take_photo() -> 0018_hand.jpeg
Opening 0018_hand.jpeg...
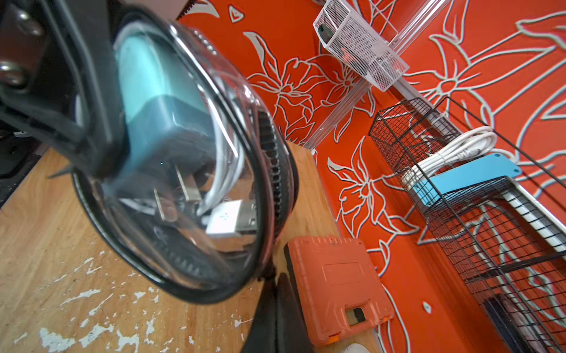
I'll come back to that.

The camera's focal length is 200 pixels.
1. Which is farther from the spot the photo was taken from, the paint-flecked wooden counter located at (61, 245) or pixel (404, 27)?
pixel (404, 27)
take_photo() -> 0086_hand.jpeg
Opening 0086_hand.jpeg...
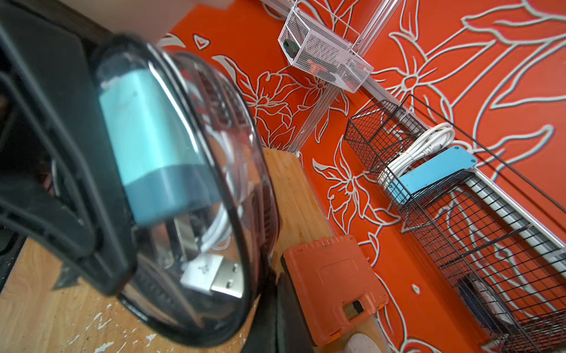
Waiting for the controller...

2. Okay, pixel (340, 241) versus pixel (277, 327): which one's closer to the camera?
pixel (277, 327)
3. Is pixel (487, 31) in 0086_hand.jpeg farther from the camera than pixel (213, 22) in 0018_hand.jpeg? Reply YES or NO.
NO
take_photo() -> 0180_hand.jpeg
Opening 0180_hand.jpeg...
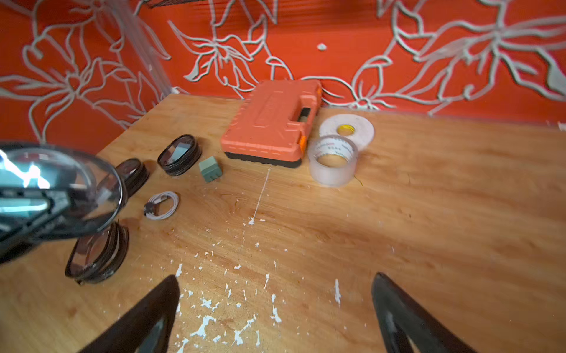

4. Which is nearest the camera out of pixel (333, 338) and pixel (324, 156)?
pixel (333, 338)
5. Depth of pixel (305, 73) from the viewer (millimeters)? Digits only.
553
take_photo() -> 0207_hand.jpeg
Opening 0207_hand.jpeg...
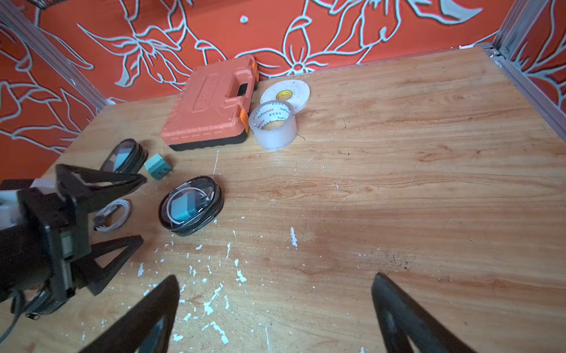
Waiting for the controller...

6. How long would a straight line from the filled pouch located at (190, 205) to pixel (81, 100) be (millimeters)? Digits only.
720
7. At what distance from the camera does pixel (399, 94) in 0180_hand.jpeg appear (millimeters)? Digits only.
493
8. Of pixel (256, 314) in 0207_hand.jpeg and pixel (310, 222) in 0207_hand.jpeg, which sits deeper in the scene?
pixel (310, 222) in 0207_hand.jpeg
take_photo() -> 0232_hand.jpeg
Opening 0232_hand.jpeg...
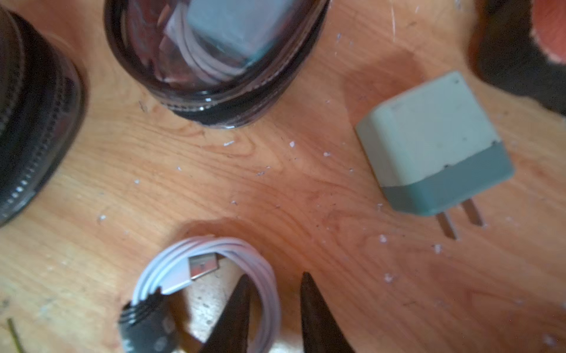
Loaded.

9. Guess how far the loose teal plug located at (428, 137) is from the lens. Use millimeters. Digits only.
90
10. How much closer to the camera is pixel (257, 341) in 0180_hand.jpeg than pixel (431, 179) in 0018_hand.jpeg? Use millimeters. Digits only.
120
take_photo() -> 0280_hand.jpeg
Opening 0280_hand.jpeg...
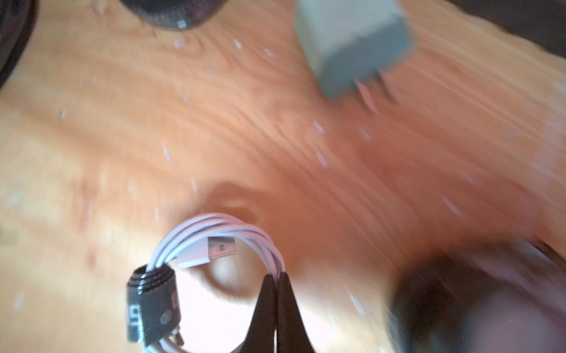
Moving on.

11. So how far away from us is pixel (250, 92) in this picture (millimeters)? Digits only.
124
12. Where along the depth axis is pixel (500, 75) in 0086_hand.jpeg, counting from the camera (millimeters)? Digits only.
400
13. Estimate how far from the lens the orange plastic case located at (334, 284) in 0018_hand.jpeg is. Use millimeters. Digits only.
439
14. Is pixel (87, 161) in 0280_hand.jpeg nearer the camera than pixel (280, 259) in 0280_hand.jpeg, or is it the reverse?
pixel (280, 259) in 0280_hand.jpeg
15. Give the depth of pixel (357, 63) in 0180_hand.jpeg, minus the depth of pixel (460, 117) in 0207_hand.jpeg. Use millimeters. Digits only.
142
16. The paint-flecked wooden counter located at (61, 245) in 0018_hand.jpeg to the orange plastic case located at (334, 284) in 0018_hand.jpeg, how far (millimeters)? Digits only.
481
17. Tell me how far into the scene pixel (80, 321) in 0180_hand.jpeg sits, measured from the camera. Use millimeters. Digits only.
306
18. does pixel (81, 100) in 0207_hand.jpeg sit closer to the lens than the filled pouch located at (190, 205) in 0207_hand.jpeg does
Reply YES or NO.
NO
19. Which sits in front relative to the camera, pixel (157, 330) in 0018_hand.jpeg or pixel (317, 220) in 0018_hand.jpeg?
pixel (157, 330) in 0018_hand.jpeg
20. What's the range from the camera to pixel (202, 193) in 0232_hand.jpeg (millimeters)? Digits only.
115
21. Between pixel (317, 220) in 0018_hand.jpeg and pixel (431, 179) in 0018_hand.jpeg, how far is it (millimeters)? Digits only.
328
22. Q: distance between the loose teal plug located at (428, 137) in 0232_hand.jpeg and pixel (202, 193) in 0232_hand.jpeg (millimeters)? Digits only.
118
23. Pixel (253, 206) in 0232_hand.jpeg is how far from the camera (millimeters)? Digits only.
115
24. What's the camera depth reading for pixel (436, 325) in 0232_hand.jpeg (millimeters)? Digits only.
106
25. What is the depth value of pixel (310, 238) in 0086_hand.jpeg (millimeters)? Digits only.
620
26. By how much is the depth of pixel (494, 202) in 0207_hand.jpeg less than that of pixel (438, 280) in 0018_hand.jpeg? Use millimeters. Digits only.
189
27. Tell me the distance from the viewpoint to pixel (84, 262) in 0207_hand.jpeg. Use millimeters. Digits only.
249
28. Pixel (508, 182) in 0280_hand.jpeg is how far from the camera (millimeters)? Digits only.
112
